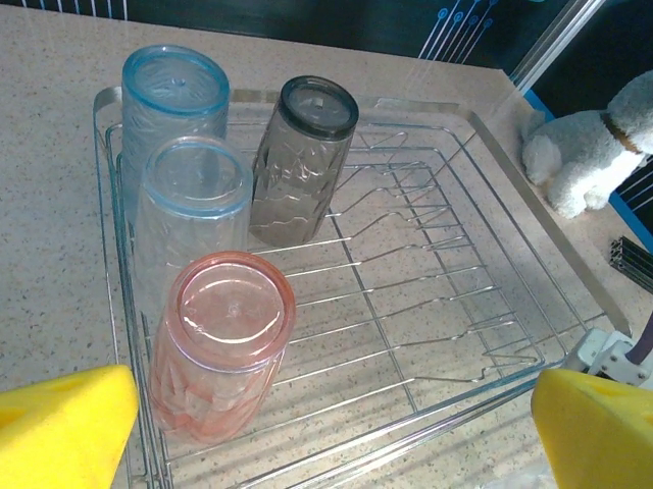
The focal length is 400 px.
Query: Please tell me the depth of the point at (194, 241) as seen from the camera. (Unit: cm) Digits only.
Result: 22.3
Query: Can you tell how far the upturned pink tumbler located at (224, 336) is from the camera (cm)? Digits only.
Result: 17.8
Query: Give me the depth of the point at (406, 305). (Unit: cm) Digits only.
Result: 42.3
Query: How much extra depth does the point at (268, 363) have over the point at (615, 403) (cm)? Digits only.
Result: 11.5
